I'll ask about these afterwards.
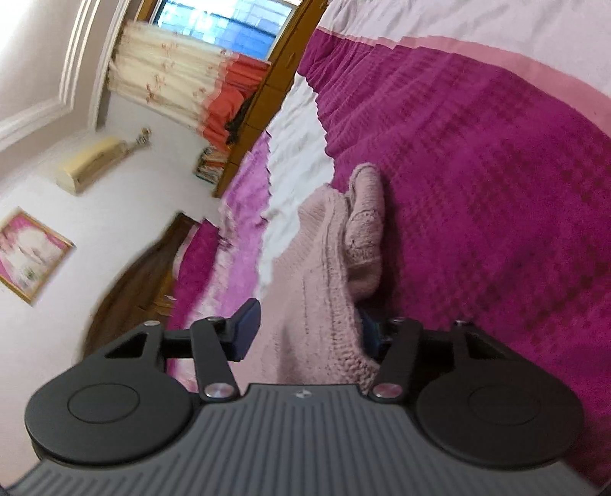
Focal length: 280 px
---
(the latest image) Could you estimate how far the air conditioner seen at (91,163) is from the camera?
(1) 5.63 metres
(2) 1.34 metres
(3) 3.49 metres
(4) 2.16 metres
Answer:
4
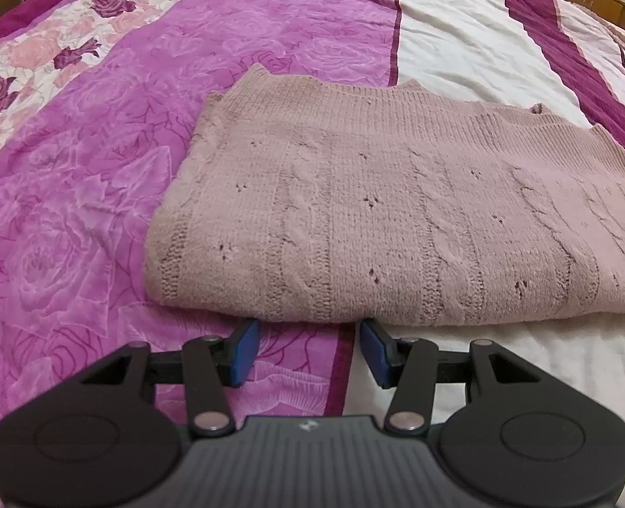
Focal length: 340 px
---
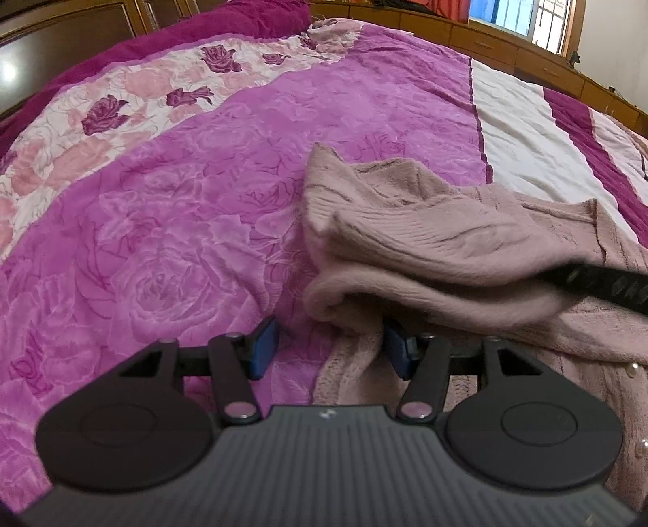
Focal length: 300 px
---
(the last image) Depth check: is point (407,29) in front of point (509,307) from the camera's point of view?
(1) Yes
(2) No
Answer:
2
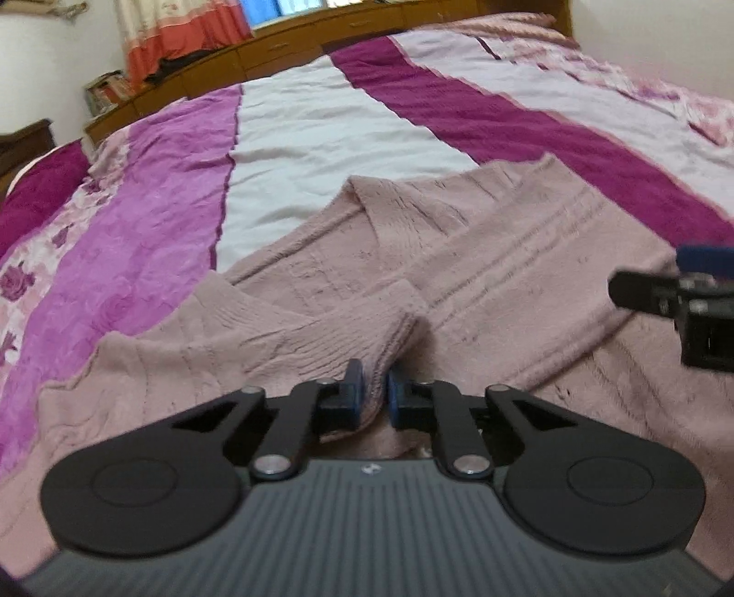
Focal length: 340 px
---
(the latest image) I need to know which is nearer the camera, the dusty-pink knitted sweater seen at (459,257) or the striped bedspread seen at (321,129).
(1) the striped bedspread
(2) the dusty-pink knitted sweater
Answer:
2
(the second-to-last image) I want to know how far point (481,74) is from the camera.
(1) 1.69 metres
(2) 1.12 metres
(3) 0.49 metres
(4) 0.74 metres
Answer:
4
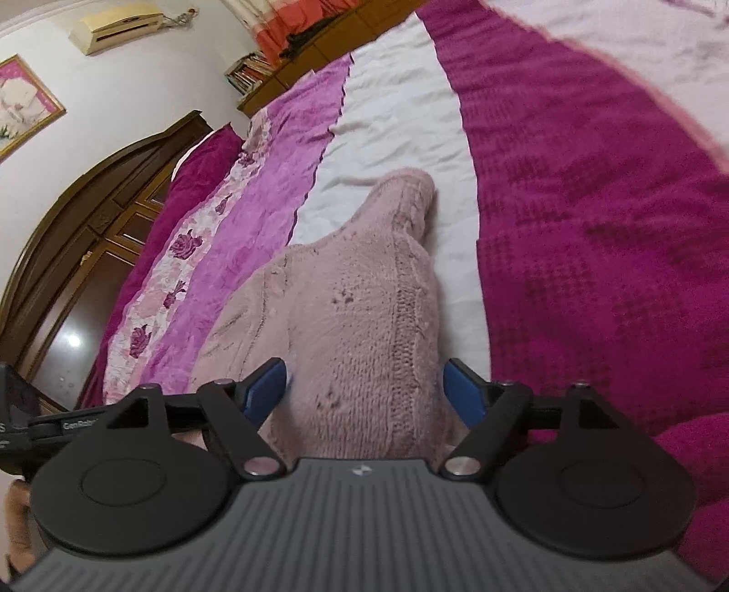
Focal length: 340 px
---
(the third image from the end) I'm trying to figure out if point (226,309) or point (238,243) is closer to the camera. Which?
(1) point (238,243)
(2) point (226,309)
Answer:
2
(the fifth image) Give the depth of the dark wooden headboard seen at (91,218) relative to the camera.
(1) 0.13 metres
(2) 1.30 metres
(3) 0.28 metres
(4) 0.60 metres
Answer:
2
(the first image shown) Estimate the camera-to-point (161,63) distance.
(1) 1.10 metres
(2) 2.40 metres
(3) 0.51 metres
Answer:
2
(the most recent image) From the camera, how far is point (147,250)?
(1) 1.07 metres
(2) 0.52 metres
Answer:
1
